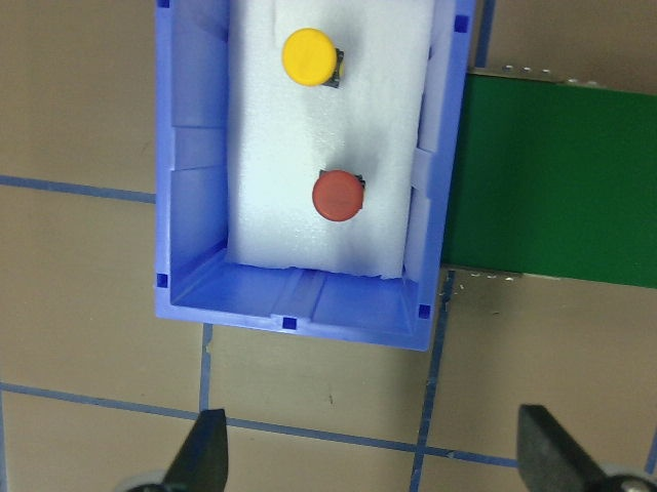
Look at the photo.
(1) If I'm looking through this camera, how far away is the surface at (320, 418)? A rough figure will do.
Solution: 52 centimetres
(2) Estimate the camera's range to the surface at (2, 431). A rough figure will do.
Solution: 55 centimetres
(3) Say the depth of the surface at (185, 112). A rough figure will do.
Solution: 33 centimetres
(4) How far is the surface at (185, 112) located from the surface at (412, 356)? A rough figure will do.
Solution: 32 centimetres
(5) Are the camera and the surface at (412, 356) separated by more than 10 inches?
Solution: Yes
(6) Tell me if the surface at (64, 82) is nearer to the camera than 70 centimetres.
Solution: Yes
